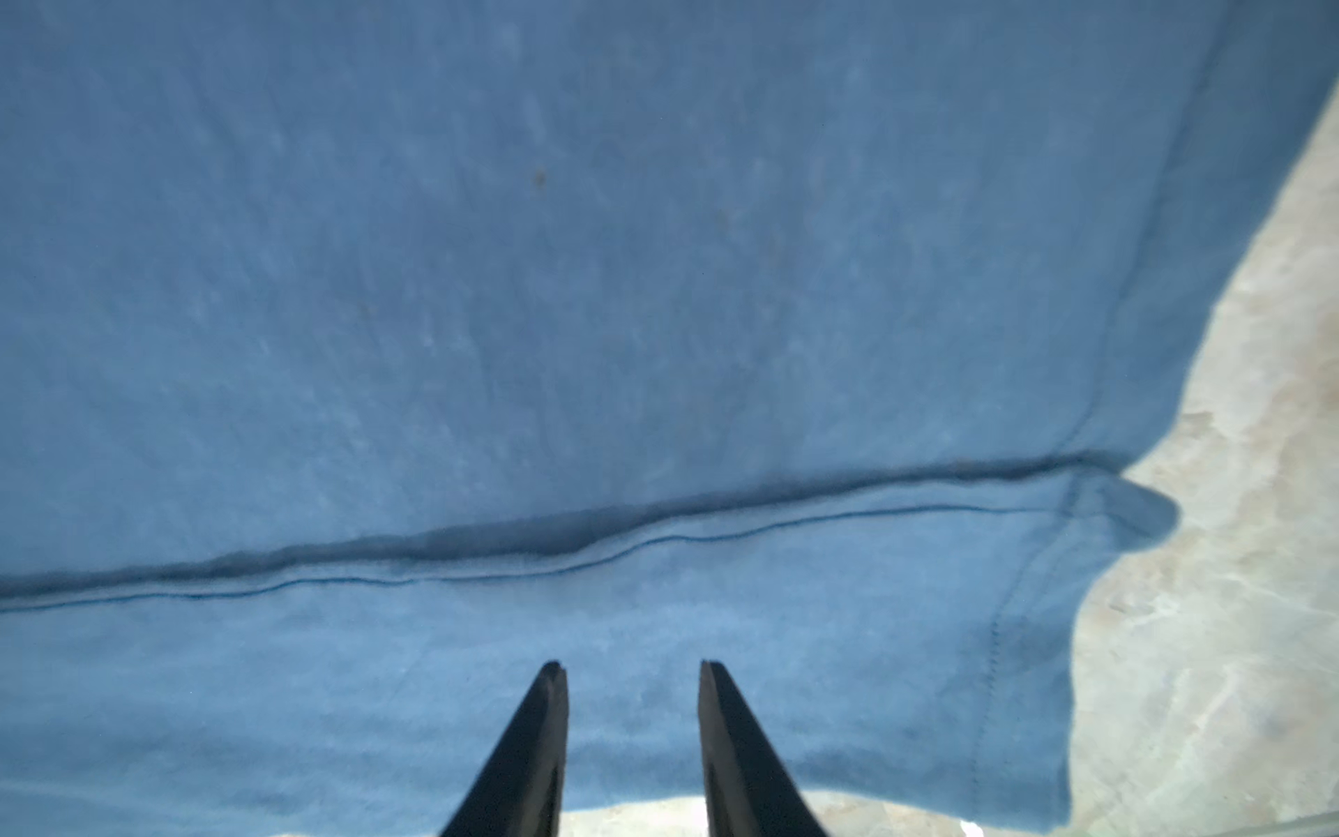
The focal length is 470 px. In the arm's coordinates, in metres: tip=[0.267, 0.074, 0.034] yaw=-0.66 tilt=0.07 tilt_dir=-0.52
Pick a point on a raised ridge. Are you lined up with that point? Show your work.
Raised ridge: at (638, 517)
Going straight down, the gripper lands at: (639, 598)
Error right in the picture: about -0.001 m
Error up in the picture: about 0.022 m
Picture right, in the arm's axes = (cos(yaw), sin(yaw)) = (cos(-0.66), sin(-0.66)) = (0.790, -0.613)
Picture up, in the arm's axes = (-sin(yaw), cos(yaw)) = (0.613, 0.790)
Move = error right * picture right + error up * picture up = -0.001 * (0.790, -0.613) + 0.022 * (0.613, 0.790) = (0.013, 0.018) m
New position = tip + move = (0.267, 0.074) + (0.013, 0.018) = (0.280, 0.092) m
Distance to move = sqrt(0.013^2 + 0.018^2) = 0.022 m
Lined up (within 0.02 m)? 0.022 >= 0.02, so no
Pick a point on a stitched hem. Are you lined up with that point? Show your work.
Stitched hem: at (994, 688)
Going straight down, the gripper lands at: (639, 598)
Error right in the picture: about 0.103 m
Error up in the picture: about -0.037 m
Picture right, in the arm's axes = (cos(yaw), sin(yaw)) = (cos(-0.66), sin(-0.66)) = (0.790, -0.613)
Picture up, in the arm's axes = (-sin(yaw), cos(yaw)) = (0.613, 0.790)
Move = error right * picture right + error up * picture up = 0.103 * (0.790, -0.613) + (-0.037) * (0.613, 0.790) = (0.059, -0.092) m
New position = tip + move = (0.267, 0.074) + (0.059, -0.092) = (0.326, -0.018) m
Distance to move = sqrt(0.059^2 + (-0.092)^2) = 0.109 m
Lined up (within 0.02 m)? 0.109 >= 0.02, so no
